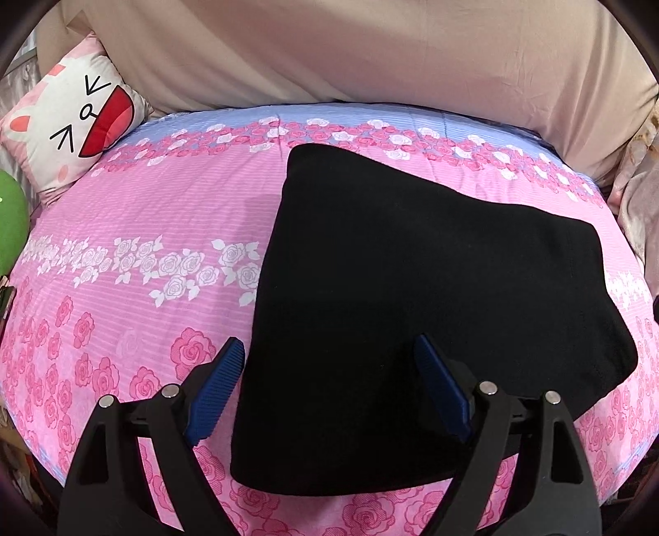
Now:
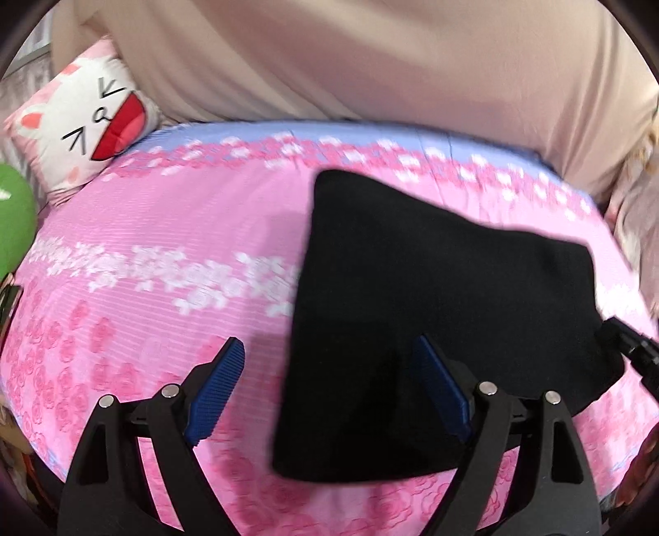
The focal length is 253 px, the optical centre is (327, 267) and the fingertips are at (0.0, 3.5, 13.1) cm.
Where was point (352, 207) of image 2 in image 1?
[328, 183]
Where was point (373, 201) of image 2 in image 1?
[352, 176]
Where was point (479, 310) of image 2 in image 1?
[474, 296]
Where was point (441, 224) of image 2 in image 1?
[433, 203]
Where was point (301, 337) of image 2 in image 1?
[268, 328]
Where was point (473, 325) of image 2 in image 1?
[468, 314]
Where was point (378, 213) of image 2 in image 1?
[357, 189]
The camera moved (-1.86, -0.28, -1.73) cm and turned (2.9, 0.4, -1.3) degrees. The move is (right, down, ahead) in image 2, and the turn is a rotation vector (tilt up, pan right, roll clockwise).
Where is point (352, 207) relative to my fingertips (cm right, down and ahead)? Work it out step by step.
Match in image 1: (328, 183)
Lens distortion: small
With the camera's turn undone = (328, 183) rotated by (-2.9, -0.4, 1.3) degrees = (328, 197)
Shift in x = 328 - 352 = -24 px
Pixels from centre = 328 - 327 = 1 px
Depth = (focal length * move right - pixels from centre * move ahead) / shift = (253 * (-1.86) - 1 * (-1.73)) / (-24) = (-470.58 - (-1.73)) / (-24) = -468.85 / (-24) = 19.5 cm
Right of the camera = (x - centre x) * depth / focal length = (352 - 327) * 19.5 / 253 = 1.9 cm
Down from the camera = (y - centre y) * depth / focal length = (207 - 267) * 19.5 / 253 = -4.6 cm
From the fingertips = (right, down, depth) - fingertips = (1.9, -4.6, 19.5) - (0.0, 3.5, 13.1) = (1.9, -8.1, 6.4) cm
Between the fingers? no
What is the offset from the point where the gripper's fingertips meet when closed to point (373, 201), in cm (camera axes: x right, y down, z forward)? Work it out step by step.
Match in image 1: (352, 176)
Lens distortion: small
With the camera's turn undone = (352, 176) rotated by (-2.9, -0.4, 1.3) degrees = (352, 191)
Shift in x = 352 - 373 = -21 px
Pixels from centre = 352 - 327 = 25 px
Depth = (focal length * move right - pixels from centre * move ahead) / shift = (253 * (-1.86) - 25 * (-1.73)) / (-21) = (-470.58 - (-43.25)) / (-21) = -427.33 / (-21) = 20.3 cm
Right of the camera: about 3.8 cm
Down from the camera: about -5.5 cm
From the fingertips = (right, down, depth) - fingertips = (3.8, -5.5, 20.3) - (0.0, 3.5, 13.1) = (3.8, -9.0, 7.2) cm
Between the fingers? no
